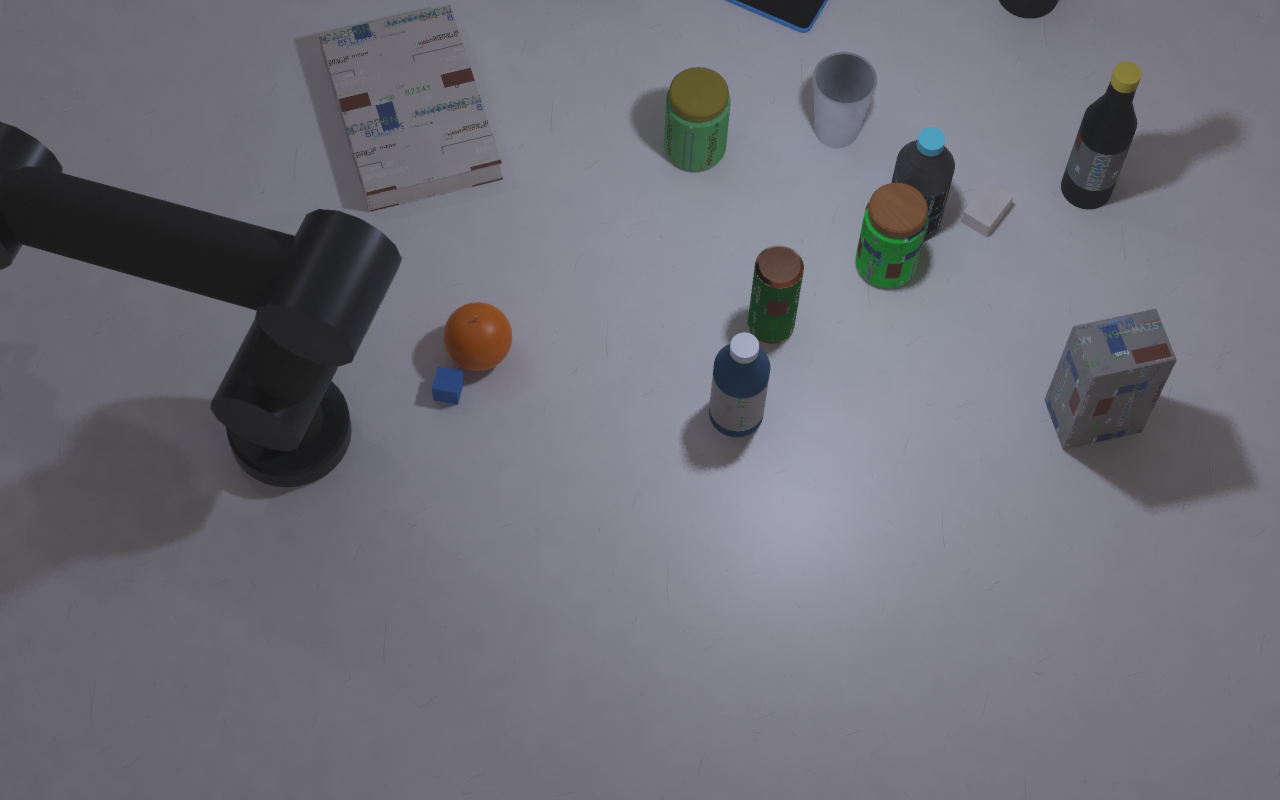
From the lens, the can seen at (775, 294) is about 2.47 meters away.
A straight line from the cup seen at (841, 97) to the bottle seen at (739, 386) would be 0.46 meters long.
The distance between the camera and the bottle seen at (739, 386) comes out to 2.42 meters.
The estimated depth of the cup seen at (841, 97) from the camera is 2.69 meters.
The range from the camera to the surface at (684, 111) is 2.58 meters.
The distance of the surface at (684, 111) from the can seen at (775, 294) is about 0.25 meters.
